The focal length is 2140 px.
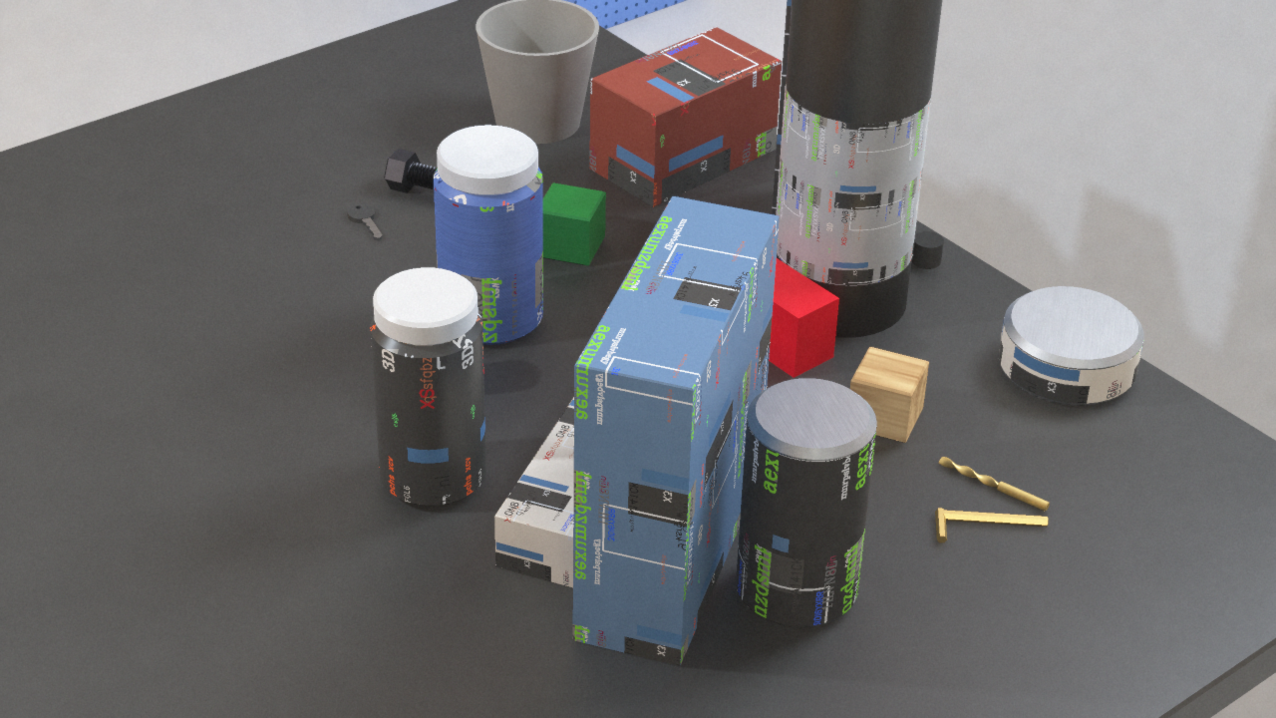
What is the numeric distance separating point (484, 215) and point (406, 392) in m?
0.158

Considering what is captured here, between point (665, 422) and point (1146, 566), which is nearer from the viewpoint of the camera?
point (665, 422)

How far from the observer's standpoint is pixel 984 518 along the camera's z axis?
47.41 inches

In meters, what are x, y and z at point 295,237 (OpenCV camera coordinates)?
(-0.228, -0.081, 1.426)

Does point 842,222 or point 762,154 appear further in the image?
point 762,154

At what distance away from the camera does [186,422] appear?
126.4cm

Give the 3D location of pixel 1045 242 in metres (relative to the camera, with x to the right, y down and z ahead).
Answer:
(0.361, -0.103, 1.896)

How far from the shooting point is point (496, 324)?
4.322 feet

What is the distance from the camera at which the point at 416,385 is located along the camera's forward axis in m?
1.150

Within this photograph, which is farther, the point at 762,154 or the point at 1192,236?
the point at 1192,236

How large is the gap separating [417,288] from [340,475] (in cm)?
13.7

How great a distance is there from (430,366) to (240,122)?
1.554 ft

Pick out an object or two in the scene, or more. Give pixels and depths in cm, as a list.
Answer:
- cap (927, 249): 140.3 cm

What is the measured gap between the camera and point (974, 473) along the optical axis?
123.4 centimetres

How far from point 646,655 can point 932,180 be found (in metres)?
0.968

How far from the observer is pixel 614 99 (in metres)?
1.449

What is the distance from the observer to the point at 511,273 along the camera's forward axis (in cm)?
129.9

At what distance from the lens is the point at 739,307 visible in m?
1.069
